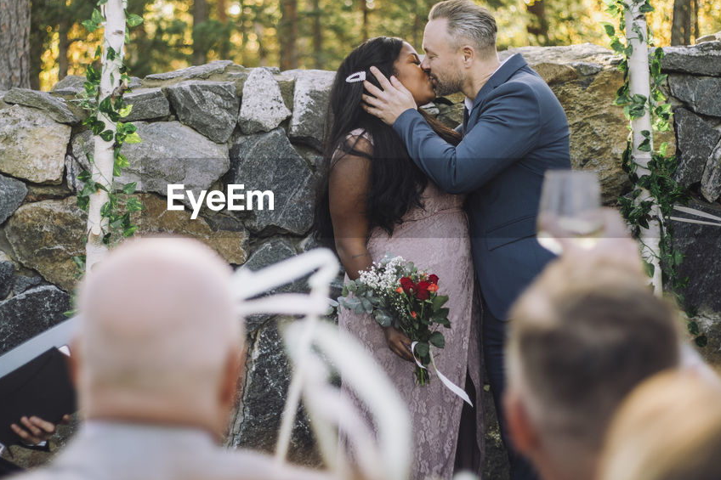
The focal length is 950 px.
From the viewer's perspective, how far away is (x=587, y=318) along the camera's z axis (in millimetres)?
1088

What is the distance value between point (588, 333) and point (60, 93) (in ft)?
10.6

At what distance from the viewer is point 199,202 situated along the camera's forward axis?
3.75 metres

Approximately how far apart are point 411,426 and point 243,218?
3.73 ft

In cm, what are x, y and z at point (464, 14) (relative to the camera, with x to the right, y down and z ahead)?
(34, -74, 311)

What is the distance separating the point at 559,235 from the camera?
1599mm

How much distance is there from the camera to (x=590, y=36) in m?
13.1

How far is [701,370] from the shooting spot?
4.23 ft

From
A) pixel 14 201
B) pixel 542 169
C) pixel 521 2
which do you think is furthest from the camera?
pixel 521 2

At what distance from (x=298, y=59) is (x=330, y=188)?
11757 mm

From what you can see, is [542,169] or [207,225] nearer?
[542,169]

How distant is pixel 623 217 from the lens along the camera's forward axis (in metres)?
3.65

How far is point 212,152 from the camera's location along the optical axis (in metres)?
3.77

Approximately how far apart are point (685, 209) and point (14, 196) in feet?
8.76

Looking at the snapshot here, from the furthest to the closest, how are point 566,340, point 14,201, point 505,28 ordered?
point 505,28 > point 14,201 > point 566,340

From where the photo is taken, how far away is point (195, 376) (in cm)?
108

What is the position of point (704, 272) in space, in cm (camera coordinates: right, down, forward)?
(144, 13, 409)

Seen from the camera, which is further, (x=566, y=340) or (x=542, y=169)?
(x=542, y=169)

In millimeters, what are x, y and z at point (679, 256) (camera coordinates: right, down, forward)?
(1182, 58, 3604)

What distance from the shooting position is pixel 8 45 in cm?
542

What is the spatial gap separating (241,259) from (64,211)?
0.73 m

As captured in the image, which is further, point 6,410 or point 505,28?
point 505,28

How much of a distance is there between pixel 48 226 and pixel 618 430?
123 inches
